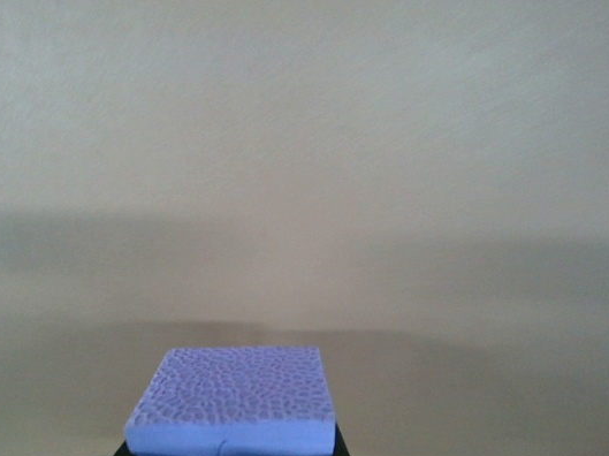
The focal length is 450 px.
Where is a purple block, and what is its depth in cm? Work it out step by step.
Position in the image: (231, 425)
Opposite edges: (130, 449), (332, 449)
Apparent span = 332 − 130 = 202 px
True span ≈ 5.7 cm
Depth = focal length × true span / apparent span = 450 × 5.7 / 202 = 12.7 cm
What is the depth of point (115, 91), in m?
0.205
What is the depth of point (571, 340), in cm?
22.5
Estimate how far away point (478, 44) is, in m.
0.192
